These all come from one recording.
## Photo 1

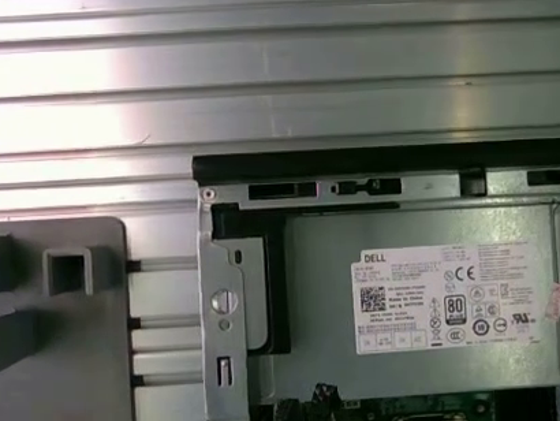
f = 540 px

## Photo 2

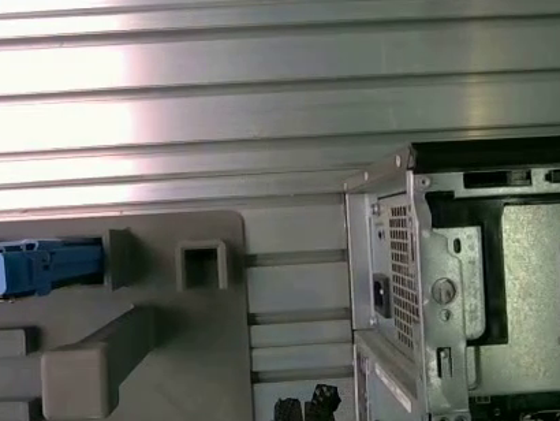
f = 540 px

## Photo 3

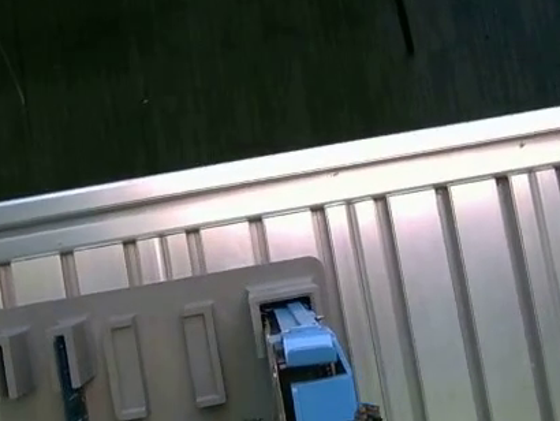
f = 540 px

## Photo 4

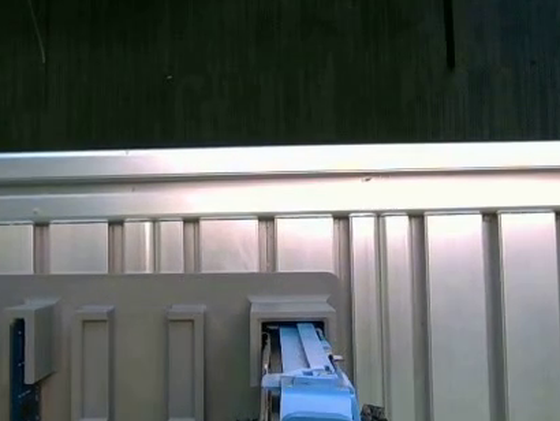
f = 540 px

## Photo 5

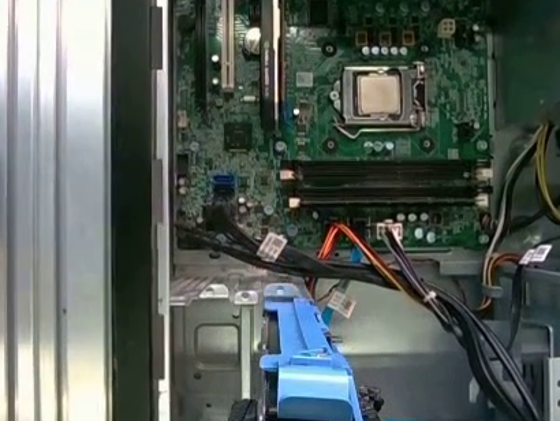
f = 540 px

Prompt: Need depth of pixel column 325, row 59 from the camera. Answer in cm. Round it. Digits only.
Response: 42

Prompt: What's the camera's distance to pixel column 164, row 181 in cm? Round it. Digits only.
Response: 27

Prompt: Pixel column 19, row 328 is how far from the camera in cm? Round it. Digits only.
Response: 42

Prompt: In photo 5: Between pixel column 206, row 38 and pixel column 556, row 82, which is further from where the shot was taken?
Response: pixel column 206, row 38

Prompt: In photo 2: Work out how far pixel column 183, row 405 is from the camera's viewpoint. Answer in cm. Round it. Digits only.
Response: 36

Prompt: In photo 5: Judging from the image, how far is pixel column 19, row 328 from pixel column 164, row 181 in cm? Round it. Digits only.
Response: 24

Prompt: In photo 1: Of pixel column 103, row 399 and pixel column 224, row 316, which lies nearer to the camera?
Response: pixel column 224, row 316

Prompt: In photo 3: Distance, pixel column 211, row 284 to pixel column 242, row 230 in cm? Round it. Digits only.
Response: 4

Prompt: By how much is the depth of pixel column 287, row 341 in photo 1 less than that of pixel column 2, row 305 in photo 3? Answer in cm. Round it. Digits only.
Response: 12

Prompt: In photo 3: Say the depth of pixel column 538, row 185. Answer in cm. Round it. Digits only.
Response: 34

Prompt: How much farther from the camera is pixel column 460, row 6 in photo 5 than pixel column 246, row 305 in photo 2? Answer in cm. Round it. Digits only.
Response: 6

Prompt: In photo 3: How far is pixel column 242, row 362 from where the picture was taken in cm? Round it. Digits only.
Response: 32

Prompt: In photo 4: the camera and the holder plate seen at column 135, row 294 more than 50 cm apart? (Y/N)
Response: N

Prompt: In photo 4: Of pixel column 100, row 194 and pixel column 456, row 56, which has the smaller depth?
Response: pixel column 100, row 194

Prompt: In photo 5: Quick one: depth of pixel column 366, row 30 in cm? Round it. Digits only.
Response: 42

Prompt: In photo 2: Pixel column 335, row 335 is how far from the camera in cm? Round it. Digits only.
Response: 37

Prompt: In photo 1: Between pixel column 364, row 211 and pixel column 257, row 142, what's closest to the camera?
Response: pixel column 364, row 211

